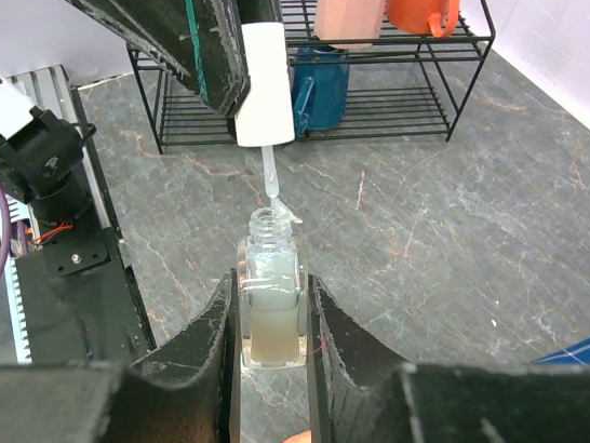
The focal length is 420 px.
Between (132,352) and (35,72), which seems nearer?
(132,352)

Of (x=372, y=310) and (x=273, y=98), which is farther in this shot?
(x=372, y=310)

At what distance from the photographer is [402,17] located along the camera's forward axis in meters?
0.54

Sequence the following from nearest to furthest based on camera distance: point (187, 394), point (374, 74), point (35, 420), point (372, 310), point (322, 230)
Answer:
1. point (35, 420)
2. point (187, 394)
3. point (372, 310)
4. point (322, 230)
5. point (374, 74)

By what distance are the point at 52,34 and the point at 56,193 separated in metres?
0.35

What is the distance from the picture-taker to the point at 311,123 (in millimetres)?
604

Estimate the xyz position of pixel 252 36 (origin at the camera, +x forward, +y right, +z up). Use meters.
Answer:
(0.111, -0.011, 0.049)

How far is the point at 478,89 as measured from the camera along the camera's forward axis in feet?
2.34

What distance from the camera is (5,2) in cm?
59.9

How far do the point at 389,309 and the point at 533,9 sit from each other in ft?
1.92

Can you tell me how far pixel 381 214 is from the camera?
1.830ft

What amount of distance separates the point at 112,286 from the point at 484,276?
17.36 inches

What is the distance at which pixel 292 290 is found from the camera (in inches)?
4.69

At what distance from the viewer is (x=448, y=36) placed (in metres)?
0.52

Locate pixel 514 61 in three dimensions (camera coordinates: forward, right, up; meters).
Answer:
(0.761, 0.391, 0.286)

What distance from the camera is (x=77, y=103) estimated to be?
659 mm

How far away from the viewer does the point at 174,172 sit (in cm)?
58.3

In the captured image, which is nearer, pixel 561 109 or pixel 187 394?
pixel 187 394

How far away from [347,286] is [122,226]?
0.29 m

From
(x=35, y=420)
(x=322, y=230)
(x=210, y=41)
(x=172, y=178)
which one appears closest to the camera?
(x=35, y=420)

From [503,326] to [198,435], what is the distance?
48.8 centimetres

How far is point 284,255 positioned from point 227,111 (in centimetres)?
4.3

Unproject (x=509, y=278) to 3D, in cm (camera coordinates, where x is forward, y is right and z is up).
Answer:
(51.4, 25.9, -6.9)
